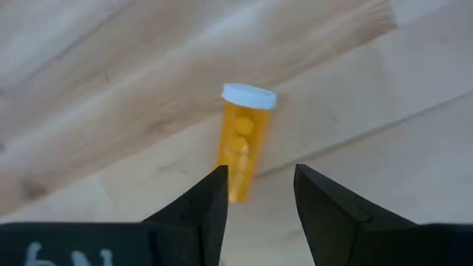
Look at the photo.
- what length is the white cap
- roughly 1.2 inches
